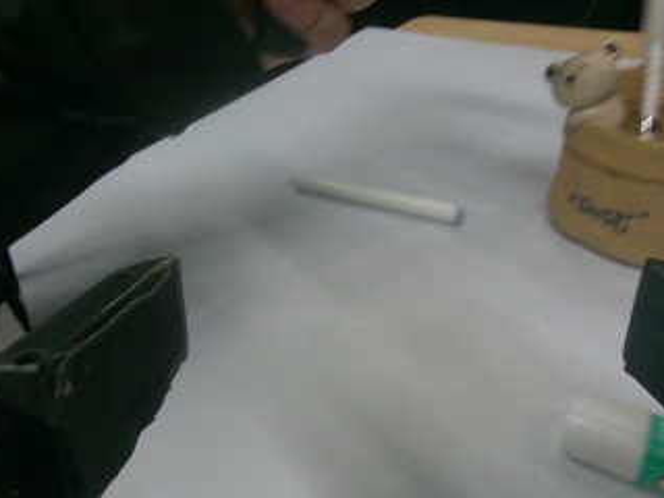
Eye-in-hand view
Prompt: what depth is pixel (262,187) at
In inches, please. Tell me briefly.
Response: Somewhere near 15.2 inches.

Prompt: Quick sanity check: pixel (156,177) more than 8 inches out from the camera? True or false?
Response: True.

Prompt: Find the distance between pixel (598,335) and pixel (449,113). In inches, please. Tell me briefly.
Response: My estimate is 9.7 inches.

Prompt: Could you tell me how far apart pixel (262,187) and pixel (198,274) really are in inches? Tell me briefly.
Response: Around 3.9 inches, point to point.

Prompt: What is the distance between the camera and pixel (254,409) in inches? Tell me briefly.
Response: The camera is 9.1 inches from pixel (254,409).

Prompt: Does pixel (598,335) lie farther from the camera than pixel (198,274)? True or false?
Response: False.

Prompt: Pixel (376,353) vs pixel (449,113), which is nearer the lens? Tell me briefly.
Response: Pixel (376,353) is in front.

